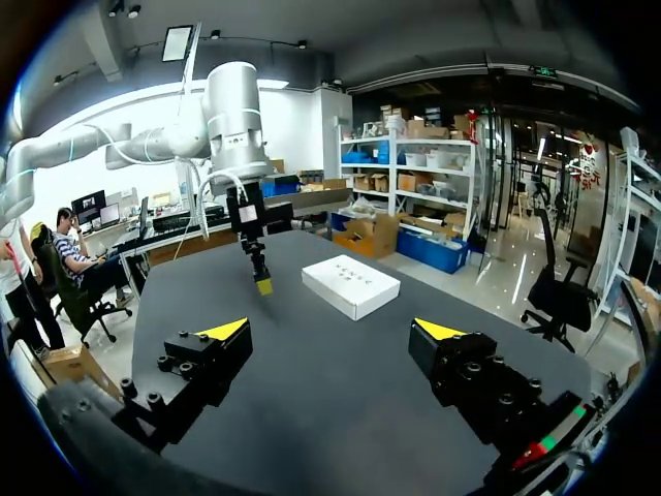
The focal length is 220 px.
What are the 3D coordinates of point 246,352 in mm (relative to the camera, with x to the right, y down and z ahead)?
(-46, 55, 99)

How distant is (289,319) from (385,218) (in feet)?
7.20

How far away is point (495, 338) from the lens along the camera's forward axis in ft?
1.02

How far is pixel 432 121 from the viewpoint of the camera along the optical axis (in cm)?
214.4

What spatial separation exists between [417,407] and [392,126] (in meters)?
3.17

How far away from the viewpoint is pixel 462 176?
224.9cm

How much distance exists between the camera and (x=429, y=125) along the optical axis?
7.249 feet

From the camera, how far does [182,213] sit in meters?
1.22

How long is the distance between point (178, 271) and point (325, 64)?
162.87 inches

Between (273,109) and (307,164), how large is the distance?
1251 millimetres

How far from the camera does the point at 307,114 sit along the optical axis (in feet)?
11.56

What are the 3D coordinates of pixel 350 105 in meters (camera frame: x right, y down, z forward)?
(0.351, -2.884, 3.716)

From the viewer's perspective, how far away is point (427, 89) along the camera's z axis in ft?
9.85

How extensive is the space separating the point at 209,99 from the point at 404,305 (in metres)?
0.56

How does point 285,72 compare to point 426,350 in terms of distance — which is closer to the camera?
point 426,350

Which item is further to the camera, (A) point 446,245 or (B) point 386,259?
(B) point 386,259

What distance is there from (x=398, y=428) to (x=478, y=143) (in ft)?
8.73

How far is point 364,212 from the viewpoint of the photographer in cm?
319.4

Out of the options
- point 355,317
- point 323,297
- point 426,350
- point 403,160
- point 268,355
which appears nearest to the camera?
point 426,350

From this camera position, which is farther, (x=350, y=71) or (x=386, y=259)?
(x=350, y=71)

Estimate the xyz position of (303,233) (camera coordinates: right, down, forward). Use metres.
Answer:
(-0.134, -0.070, 0.960)

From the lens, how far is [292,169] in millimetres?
3685

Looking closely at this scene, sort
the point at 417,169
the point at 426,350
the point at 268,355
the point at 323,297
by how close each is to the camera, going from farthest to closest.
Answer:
1. the point at 417,169
2. the point at 323,297
3. the point at 268,355
4. the point at 426,350
